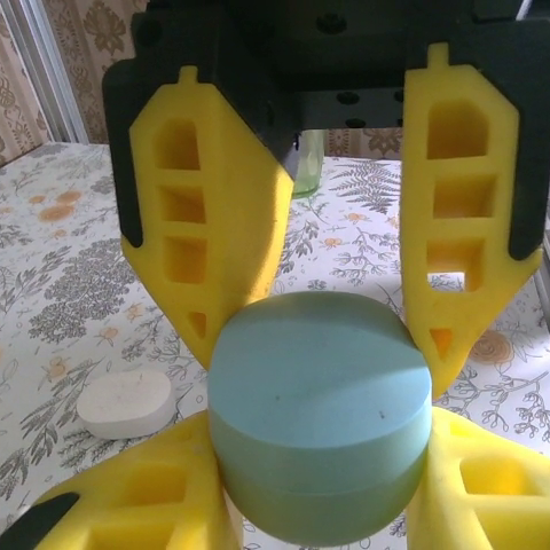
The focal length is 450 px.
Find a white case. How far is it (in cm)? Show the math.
Pixel: (124, 403)
Opposite edges: (77, 410), (175, 399)
Size in pixels = sqrt((175 - 77)^2 + (410 - 399)^2) = 99 px
Physical size: about 5.9 cm
Distance from the camera = focal length * physical size / size in pixels = 450 * 5.9 / 99 = 26.8 cm
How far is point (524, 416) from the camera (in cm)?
29.4
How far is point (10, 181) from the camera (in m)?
0.61
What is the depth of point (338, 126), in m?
0.14
